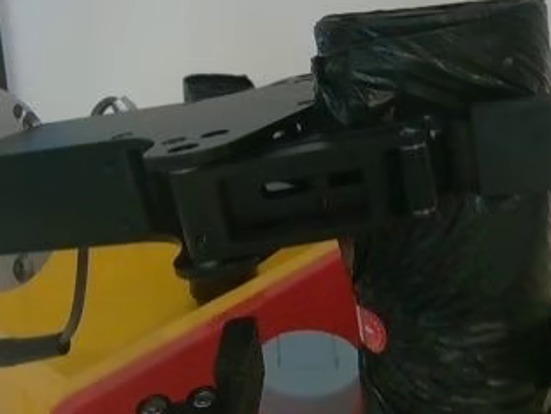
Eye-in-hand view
Does the spot at (283, 35) fall at a range of less than 120 centimetres from the camera? (Y/N) -> Y
Does the spot at (371, 327) fall at a range of less than 20 centimetres from the camera? (Y/N) -> Y
Does the spot at (267, 23) fall at a range of less than 20 centimetres from the camera? (Y/N) -> N
Does the spot at (425, 300) fall at a range of less than 6 centimetres from the camera? (Y/N) -> N
Does the spot at (313, 11) fall at a range of less than 70 centimetres from the camera? (Y/N) -> Y
Does the spot at (150, 392) fall at a range of less than 20 centimetres from the camera? (Y/N) -> N
